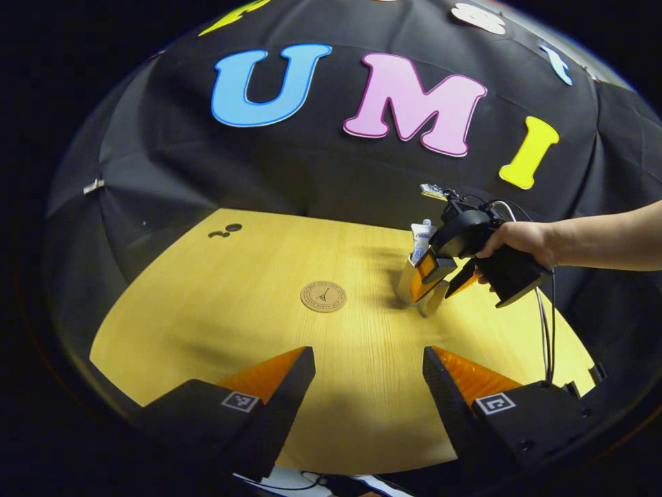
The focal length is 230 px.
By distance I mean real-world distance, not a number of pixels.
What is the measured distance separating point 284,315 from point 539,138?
2.989ft

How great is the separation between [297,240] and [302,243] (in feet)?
0.069

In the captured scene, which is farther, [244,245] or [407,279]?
[244,245]

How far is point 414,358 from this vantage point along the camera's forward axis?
0.293 meters

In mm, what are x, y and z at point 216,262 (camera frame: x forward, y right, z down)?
(476, -276, 35)

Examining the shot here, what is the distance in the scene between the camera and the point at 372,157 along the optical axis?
555 millimetres

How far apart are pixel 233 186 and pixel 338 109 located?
0.411 metres

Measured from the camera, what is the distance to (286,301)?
399 millimetres

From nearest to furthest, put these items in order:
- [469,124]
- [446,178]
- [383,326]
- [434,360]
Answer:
[434,360], [383,326], [469,124], [446,178]

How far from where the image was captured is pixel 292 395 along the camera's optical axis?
0.325 feet

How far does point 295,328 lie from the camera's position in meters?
0.346

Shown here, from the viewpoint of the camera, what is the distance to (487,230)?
219 millimetres

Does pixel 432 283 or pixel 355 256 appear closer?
pixel 432 283

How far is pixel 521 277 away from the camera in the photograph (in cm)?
17.0

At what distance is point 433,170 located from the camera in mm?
551

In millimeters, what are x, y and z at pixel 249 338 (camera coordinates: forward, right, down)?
(314, -137, 160)

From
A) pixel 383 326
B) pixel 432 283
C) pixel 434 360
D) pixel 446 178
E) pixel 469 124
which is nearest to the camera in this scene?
pixel 434 360

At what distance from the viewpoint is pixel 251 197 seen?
26.47 inches

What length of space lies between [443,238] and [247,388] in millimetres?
256

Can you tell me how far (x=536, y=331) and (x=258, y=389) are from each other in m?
0.563

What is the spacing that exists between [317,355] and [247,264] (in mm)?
287

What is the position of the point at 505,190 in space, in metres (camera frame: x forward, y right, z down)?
(0.536, 0.563, -0.230)

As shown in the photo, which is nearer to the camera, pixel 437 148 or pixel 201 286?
pixel 201 286
